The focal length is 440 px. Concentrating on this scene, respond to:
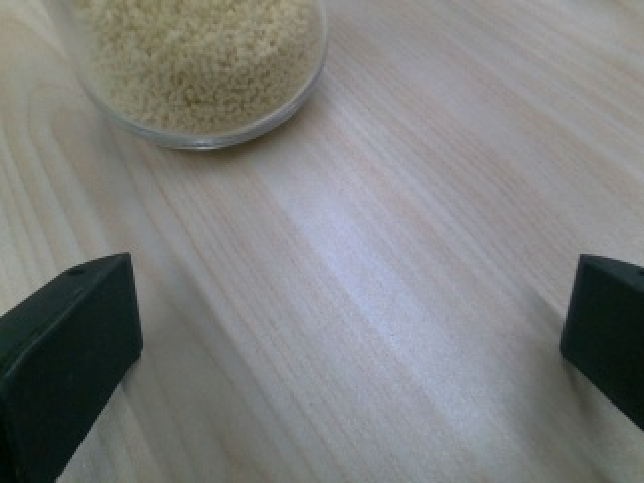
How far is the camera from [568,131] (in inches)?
6.49

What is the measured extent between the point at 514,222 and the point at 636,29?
12.2 cm

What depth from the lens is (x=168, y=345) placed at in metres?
0.125

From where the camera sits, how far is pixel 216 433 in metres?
0.114

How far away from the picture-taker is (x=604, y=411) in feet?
0.389

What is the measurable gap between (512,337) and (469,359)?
0.049ft

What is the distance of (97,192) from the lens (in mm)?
149

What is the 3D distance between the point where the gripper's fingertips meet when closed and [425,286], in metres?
0.035

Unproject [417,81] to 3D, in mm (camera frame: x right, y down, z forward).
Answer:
(38, -64, 176)

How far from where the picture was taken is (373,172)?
0.507ft

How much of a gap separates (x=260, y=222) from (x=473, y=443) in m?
0.090

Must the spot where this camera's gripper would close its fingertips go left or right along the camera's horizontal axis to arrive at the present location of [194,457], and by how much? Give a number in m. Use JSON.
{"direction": "left", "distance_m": 0.039}

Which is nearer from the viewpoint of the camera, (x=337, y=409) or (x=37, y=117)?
(x=337, y=409)

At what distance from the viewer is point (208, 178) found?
15.2cm

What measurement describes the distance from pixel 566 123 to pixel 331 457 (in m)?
0.145

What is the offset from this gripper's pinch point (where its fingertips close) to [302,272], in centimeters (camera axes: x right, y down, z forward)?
(-1.2, 0.1, 2.4)

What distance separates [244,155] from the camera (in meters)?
0.157

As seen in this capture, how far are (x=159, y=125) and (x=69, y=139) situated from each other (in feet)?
0.141

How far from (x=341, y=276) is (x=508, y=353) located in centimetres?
5.3

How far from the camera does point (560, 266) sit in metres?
0.139

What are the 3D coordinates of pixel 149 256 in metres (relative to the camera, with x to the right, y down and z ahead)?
(-0.055, 0.005, 0.138)

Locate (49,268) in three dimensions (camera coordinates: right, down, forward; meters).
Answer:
(-0.086, 0.009, 0.135)

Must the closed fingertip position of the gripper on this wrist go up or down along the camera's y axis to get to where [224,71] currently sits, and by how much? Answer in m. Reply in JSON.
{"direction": "up", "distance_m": 0.061}
